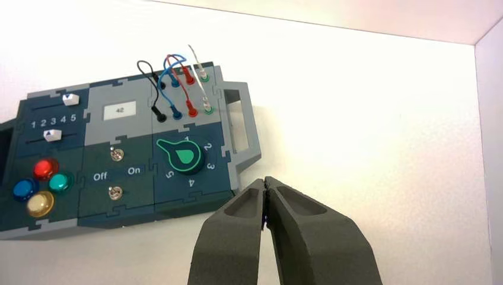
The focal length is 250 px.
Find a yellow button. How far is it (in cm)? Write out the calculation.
Pixel: (41, 203)
Opposite edges: (32, 195), (48, 212)
Size in pixels = sqrt((48 - 32)^2 + (212 - 195)^2) = 23 px
Actual size: about 3.0 cm
Depth = focal length * actual size / size in pixels = 250 * 3.0 / 23 = 32.6 cm
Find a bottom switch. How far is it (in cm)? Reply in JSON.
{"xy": [115, 192], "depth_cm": 32.2}
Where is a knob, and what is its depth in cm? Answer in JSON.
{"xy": [186, 157], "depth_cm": 31.3}
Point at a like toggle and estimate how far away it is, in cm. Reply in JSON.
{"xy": [117, 153], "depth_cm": 34.2}
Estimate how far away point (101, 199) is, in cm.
32.2
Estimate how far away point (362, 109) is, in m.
0.439
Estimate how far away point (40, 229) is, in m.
0.312
